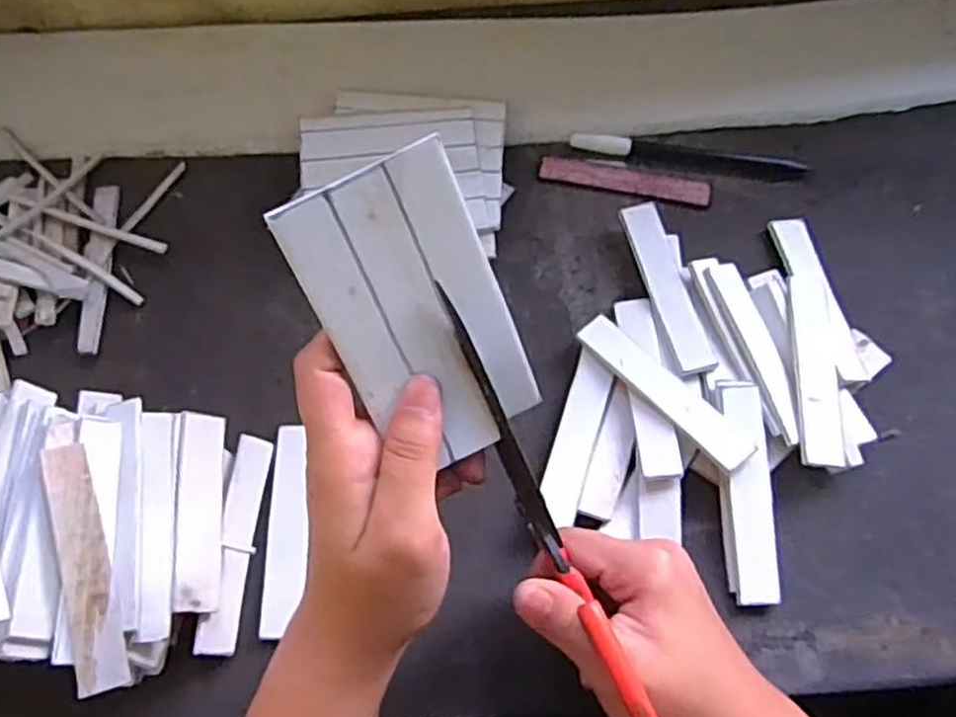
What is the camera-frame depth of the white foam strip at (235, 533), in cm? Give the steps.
Opposite edges: (254, 437), (211, 658)
True size across the line of sight ≈ 11.3 cm
Size in the image = sqrt((254 - 211)^2 + (658 - 437)^2) = 225 px
Focal length ≈ 740 px
Distance = focal length * true size / size in the image = 740 * 11.3 / 225 = 37.2 cm
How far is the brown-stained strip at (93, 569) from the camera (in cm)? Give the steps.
Opposite edges: (62, 443), (105, 693)
True size across the line of sight ≈ 11.1 cm
Size in the image = sqrt((105 - 62)^2 + (693 - 443)^2) = 254 px
Distance = focal length * true size / size in the image = 740 * 11.1 / 254 = 32.3 cm
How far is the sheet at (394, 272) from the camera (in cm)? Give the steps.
Opposite edges: (356, 170), (485, 450)
True size across the line of sight ≈ 10.6 cm
Size in the image = sqrt((485 - 356)^2 + (450 - 170)^2) = 308 px
Distance = focal length * true size / size in the image = 740 * 10.6 / 308 = 25.5 cm
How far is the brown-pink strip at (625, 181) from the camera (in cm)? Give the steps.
Opposite edges: (540, 163), (711, 196)
True size across the line of sight ≈ 11.1 cm
Size in the image = sqrt((711 - 540)^2 + (196 - 163)^2) = 174 px
Distance = focal length * true size / size in the image = 740 * 11.1 / 174 = 47.2 cm
